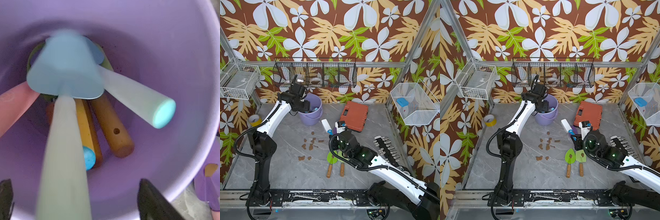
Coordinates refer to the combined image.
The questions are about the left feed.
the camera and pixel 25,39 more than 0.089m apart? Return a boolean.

true

